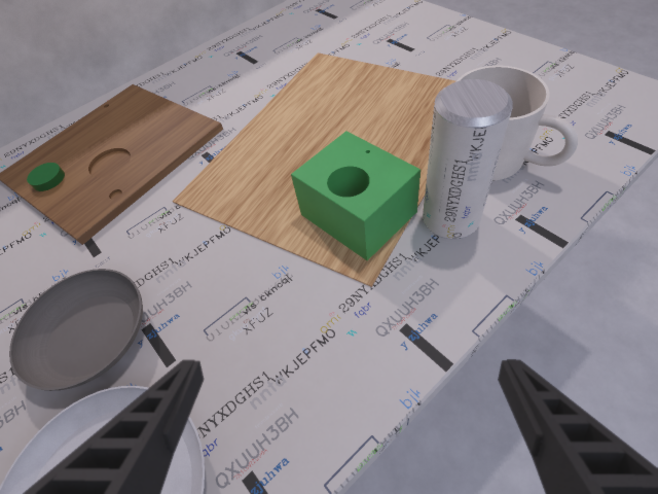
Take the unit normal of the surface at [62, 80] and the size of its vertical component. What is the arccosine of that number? about 90°
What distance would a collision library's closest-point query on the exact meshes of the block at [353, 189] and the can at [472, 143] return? about 0.6 cm
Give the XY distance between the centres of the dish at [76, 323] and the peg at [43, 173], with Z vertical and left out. about 22.9 cm
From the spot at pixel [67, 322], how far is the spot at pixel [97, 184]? about 17.1 cm
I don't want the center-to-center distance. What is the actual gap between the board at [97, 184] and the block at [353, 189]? about 17.5 cm
